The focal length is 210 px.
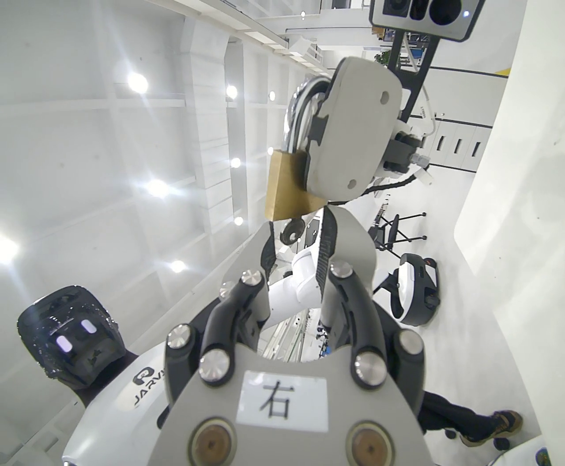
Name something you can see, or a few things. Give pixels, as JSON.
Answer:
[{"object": "silver shackle", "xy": [302, 110]}]

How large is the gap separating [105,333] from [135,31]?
11.798 feet

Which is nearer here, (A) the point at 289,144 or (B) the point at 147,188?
(A) the point at 289,144

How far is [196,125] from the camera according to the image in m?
3.209

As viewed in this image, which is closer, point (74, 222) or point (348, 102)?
point (348, 102)

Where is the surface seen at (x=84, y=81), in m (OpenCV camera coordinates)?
(-2.352, -1.602, 2.151)

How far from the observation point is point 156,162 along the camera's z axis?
310.8 cm

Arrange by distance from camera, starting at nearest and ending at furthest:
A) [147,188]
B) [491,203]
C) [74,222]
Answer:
[491,203]
[74,222]
[147,188]

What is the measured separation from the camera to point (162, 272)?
3660mm

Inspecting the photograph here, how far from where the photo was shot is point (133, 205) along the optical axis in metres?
3.013

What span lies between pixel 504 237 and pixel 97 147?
3.610 metres

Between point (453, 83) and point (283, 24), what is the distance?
4057 mm

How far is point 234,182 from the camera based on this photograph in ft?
14.580

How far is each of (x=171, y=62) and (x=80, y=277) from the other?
325.3cm

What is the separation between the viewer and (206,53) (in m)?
2.962

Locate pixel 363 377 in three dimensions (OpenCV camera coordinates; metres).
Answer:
(0.019, 0.040, 0.052)

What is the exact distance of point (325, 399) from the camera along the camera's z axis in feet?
0.163

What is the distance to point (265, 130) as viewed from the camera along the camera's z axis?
4744 mm
